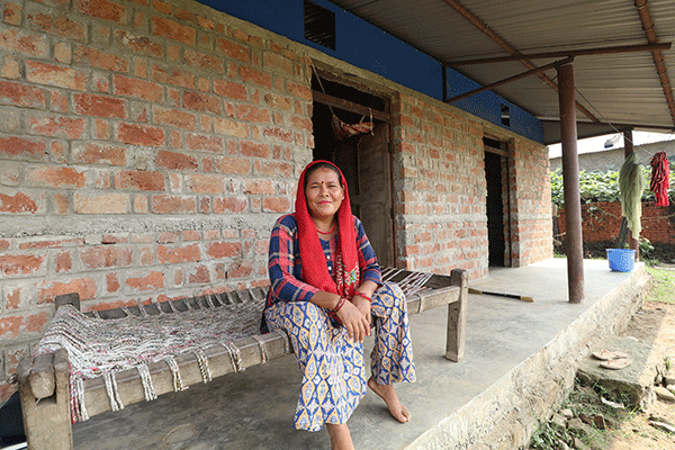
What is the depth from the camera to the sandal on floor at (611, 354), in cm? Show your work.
Edge pixels: (593, 357), (626, 353)
True span across the view ≈ 29.4 cm
Span in pixels = √((626 − 593)² + (357 − 353)²) = 33 px
Focal length ≈ 350 px
Depth = focal length × true span / span in pixels = 350 × 29.4 / 33 = 311.8 cm
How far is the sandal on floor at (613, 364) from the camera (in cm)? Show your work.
Edge pixels: (599, 365), (631, 362)
True span across the view ≈ 27.1 cm
Span in pixels = √((631 − 599)² + (365 − 362)²) = 32 px
Depth = focal length × true span / span in pixels = 350 × 27.1 / 32 = 296.4 cm
